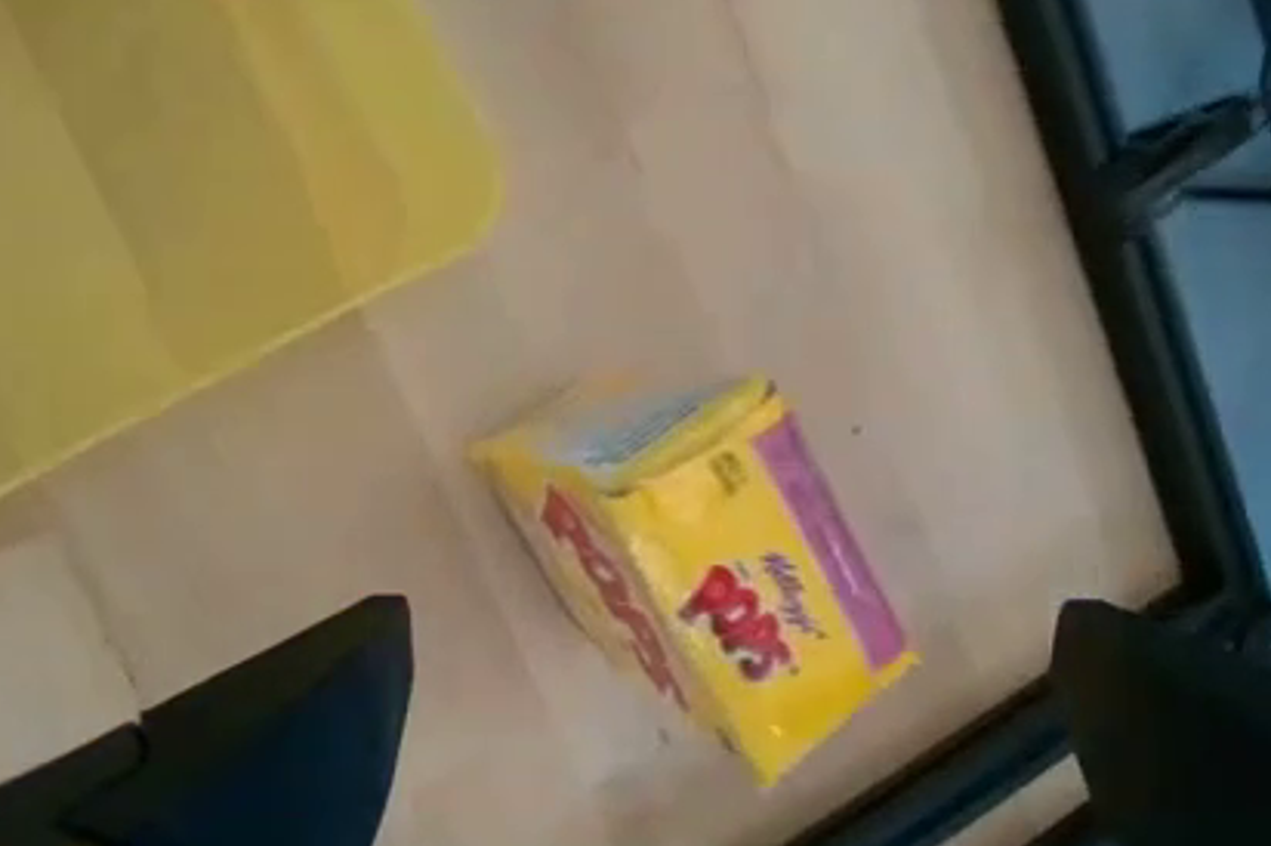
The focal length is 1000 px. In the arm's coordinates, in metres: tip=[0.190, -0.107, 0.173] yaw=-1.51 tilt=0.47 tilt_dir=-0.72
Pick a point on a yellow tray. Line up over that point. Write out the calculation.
Yellow tray: pixel (7, 202)
Going straight down, the gripper lands at: (462, 513)
Offset right in the picture ≈ -0.114 m
Offset up in the picture ≈ 0.080 m
Picture right, in the arm's axes = (cos(yaw), sin(yaw)) = (cos(-1.51), sin(-1.51)) = (0.061, -0.998)
Picture up, in the arm's axes = (-sin(yaw), cos(yaw)) = (0.998, 0.061)
Move = offset right × picture right + offset up × picture up = -0.114 × (0.061, -0.998) + 0.080 × (0.998, 0.061) = (0.073, 0.119) m
Goal = tip + move = (0.190, -0.107) + (0.073, 0.119) = (0.263, 0.012) m
Length of the move = √(0.073² + 0.119²) = 0.140 m
Lined up already (within 0.02 m)? 0.140 ≥ 0.02, so no
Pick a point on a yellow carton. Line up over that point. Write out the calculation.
Yellow carton: pixel (701, 619)
Going straight down, the gripper lands at: (462, 513)
Offset right in the picture ≈ 0.024 m
Offset up in the picture ≈ -0.012 m
Picture right, in the arm's axes = (cos(yaw), sin(yaw)) = (cos(-1.51), sin(-1.51)) = (0.061, -0.998)
Picture up, in the arm's axes = (-sin(yaw), cos(yaw)) = (0.998, 0.061)
Move = offset right × picture right + offset up × picture up = 0.024 × (0.061, -0.998) + (-0.012) × (0.998, 0.061) = (-0.011, -0.025) m
Goal = tip + move = (0.190, -0.107) + (-0.011, -0.025) = (0.179, -0.132) m
Length of the move = √((-0.011)² + (-0.025)²) = 0.027 m
Lined up already (within 0.02 m)? 0.027 ≥ 0.02, so no
